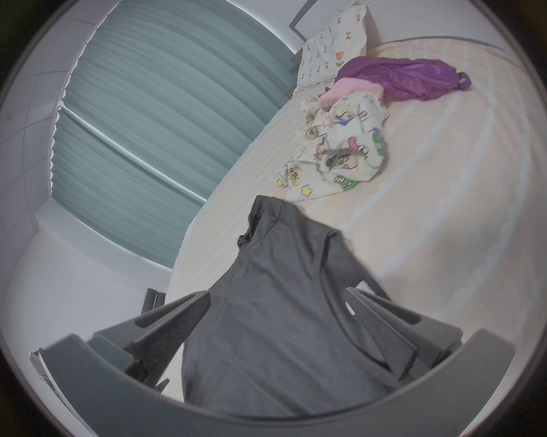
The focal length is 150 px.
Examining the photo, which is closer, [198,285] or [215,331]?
[215,331]

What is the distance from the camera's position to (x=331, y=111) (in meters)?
0.205

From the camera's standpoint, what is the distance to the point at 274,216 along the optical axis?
0.303 meters

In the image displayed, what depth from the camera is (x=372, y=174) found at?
7.23 inches

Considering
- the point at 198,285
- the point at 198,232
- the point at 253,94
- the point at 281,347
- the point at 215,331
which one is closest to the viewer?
the point at 281,347

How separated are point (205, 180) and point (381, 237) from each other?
5.448ft

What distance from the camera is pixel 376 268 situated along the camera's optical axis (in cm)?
13.9

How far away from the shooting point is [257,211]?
1.179 ft

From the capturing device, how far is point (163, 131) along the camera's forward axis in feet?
3.553

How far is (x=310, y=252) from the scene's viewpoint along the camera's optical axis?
0.681 feet

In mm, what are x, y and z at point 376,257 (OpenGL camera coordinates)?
(117, -44, -144)

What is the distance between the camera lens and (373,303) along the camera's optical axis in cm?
6.2

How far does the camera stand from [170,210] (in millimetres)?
1584

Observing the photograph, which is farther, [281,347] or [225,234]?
[225,234]

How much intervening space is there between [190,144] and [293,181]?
1428 mm

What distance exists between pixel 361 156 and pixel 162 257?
272.7 cm

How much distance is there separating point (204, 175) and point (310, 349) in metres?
1.658

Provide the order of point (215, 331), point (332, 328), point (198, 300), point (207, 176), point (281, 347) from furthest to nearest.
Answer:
point (207, 176)
point (215, 331)
point (281, 347)
point (332, 328)
point (198, 300)

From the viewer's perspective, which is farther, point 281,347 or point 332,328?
point 281,347

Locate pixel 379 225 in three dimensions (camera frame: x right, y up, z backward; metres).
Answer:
(0.131, -0.008, -0.157)

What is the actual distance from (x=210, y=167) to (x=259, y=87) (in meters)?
0.935

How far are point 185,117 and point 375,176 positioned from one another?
5.178 ft

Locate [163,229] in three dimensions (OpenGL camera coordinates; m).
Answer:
(-1.473, -0.145, -1.707)
